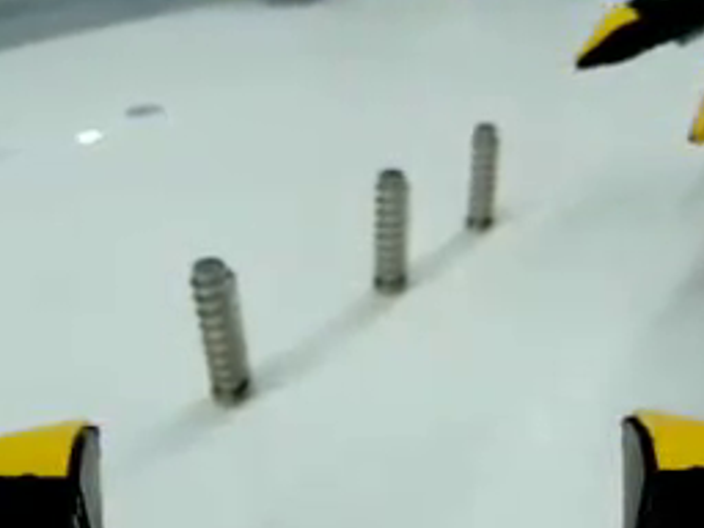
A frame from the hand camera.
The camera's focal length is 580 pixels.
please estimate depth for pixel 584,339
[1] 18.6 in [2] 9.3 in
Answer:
2
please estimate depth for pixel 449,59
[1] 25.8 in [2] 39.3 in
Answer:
1
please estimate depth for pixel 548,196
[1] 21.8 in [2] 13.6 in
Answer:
2
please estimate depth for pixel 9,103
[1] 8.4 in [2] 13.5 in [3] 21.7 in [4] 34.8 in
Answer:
3
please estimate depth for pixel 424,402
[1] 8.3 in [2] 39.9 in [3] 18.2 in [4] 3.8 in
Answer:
1
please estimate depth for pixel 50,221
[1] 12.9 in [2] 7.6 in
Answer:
1
